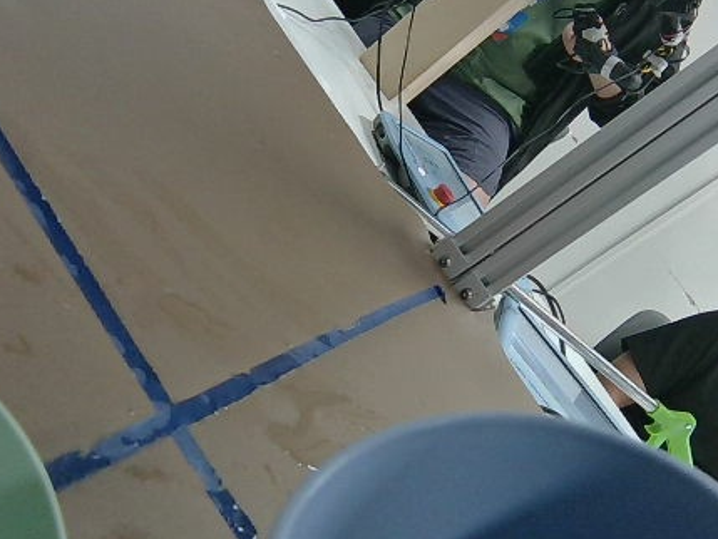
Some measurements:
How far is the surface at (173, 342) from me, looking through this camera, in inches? 13.0 in
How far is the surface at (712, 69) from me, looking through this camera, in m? 0.543 m
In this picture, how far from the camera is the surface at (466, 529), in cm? 15.4 cm
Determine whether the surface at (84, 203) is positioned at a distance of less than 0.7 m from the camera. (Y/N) Y
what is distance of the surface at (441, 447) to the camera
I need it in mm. 150 mm
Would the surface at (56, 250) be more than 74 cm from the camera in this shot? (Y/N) N
